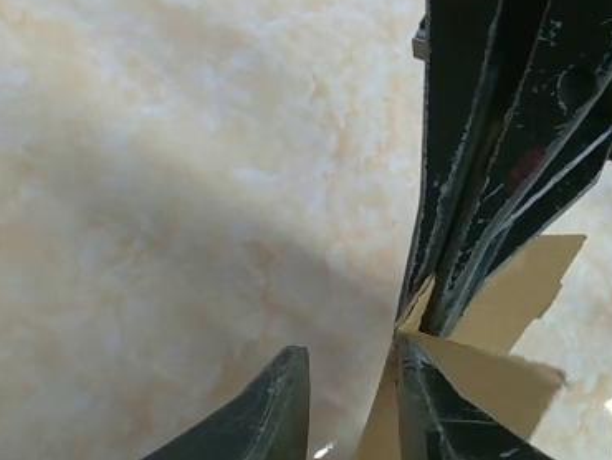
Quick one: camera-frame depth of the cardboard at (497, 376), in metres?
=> Roughly 0.15 m.
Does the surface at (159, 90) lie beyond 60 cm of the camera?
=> no
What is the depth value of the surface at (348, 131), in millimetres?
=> Its depth is about 449 mm.
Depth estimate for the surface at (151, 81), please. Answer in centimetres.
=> Estimated at 40 cm.
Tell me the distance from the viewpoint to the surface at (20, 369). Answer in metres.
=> It's about 0.30 m away.
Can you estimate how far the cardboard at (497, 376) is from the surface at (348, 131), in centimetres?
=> Estimated: 31 cm.
